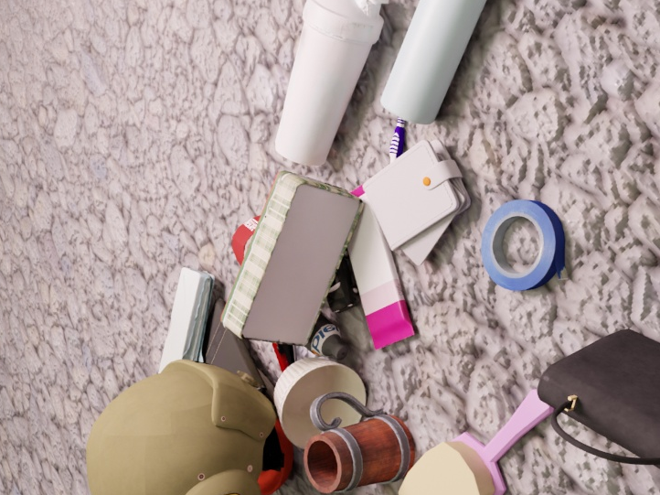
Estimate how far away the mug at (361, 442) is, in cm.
98.7
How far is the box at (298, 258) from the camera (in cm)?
100.8
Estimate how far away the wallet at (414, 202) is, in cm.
93.9
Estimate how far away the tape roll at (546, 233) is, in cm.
85.6
